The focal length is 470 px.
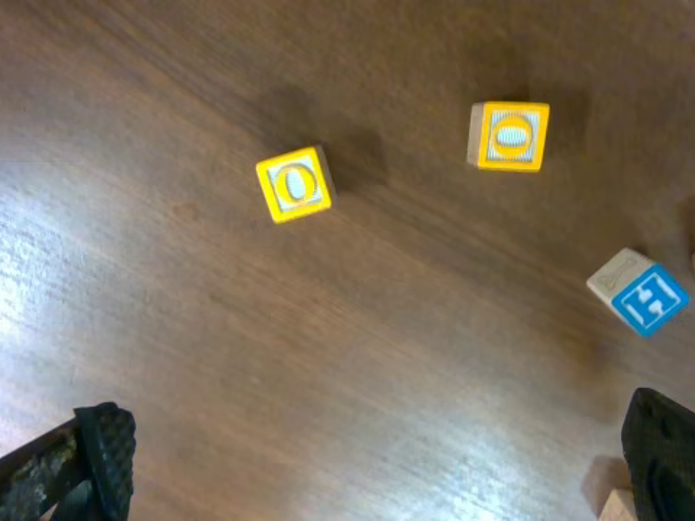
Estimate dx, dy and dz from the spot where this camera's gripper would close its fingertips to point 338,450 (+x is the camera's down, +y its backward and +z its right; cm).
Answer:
(9.1, -21.4, -0.8)

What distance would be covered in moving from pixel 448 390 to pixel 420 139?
0.153m

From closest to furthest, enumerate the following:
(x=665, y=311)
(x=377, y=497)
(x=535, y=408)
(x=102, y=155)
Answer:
1. (x=665, y=311)
2. (x=102, y=155)
3. (x=535, y=408)
4. (x=377, y=497)

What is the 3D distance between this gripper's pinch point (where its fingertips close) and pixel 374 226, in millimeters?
179

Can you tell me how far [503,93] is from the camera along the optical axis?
0.790ft

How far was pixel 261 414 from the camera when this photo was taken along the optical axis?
0.305m

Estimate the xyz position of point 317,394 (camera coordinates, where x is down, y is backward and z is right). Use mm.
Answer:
(85, -298, -19)

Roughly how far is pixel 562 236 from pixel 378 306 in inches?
4.39

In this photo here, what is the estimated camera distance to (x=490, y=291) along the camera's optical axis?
0.890 feet

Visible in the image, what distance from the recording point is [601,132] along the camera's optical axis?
0.796 feet

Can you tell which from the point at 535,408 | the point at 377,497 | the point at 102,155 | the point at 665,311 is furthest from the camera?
the point at 377,497

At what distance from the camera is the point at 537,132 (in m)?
0.215

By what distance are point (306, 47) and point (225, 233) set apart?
0.363ft

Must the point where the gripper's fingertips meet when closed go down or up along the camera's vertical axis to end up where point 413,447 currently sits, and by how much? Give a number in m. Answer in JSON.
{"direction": "down", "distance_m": 0.088}

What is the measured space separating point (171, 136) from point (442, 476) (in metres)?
0.269

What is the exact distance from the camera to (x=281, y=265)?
275 millimetres

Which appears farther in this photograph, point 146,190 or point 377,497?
point 377,497

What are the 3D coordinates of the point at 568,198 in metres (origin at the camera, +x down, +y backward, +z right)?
(-0.034, -0.253, 0.121)

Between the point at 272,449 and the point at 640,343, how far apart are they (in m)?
0.240

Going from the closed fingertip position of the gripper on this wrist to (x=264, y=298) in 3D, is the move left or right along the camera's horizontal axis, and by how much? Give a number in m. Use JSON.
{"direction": "left", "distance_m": 0.052}

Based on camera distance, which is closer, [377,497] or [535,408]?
[535,408]

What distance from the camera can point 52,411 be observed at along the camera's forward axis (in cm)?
31.5

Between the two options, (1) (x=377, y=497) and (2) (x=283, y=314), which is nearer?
(2) (x=283, y=314)

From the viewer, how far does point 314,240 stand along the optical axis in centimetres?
27.0

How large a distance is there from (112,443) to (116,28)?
0.769 feet

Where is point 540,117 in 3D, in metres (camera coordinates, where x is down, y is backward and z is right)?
(-0.066, -0.213, 0.089)

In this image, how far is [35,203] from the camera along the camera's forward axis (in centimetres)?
27.5
